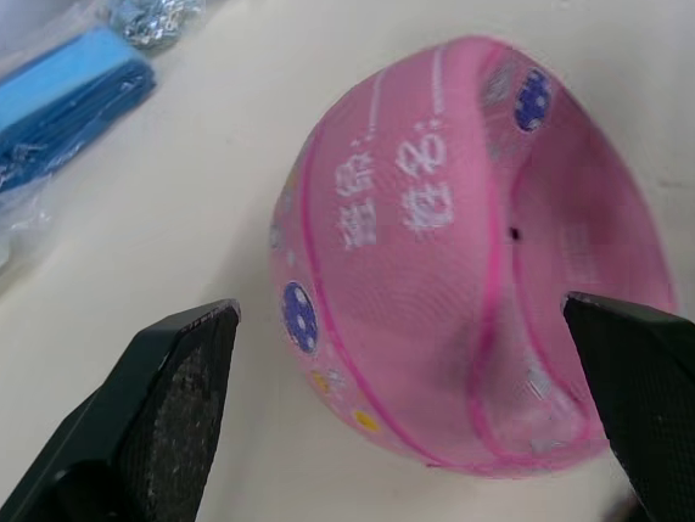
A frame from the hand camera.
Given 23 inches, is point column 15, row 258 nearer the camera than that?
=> Yes
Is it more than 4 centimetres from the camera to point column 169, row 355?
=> Yes
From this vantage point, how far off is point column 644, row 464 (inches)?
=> Its depth is about 3.0 inches.
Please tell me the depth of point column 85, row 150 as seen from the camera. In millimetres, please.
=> Maybe 416 millimetres.
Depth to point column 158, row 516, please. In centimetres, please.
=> 6.2 centimetres or so.
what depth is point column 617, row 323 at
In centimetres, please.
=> 8.3 centimetres from the camera.
